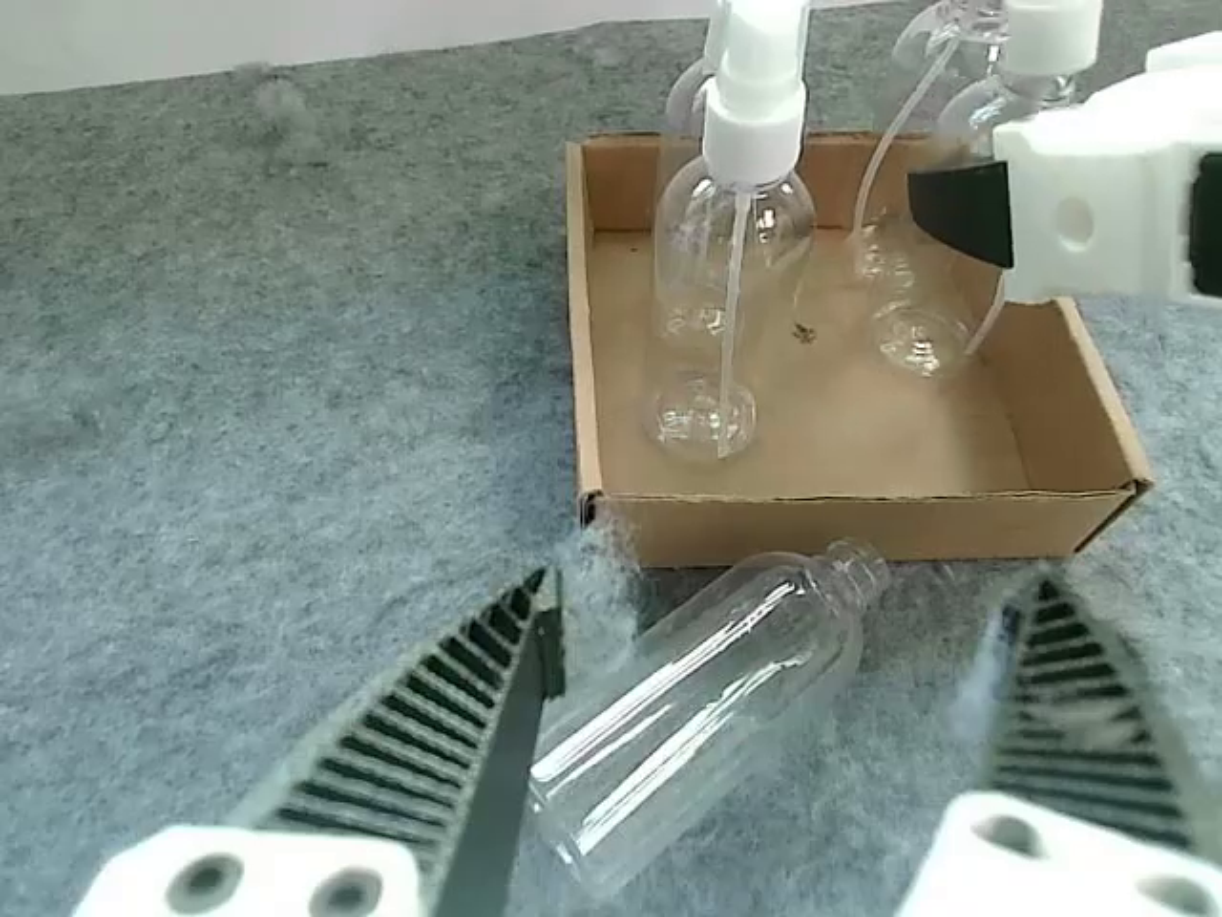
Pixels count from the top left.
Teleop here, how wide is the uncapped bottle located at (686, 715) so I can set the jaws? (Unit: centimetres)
4.7 centimetres

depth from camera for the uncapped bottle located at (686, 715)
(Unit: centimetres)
23.3 centimetres

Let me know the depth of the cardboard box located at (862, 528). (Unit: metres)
0.242 metres

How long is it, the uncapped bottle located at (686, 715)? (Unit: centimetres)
12.6 centimetres

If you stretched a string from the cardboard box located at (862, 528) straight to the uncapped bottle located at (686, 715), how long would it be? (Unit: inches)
2.8 inches

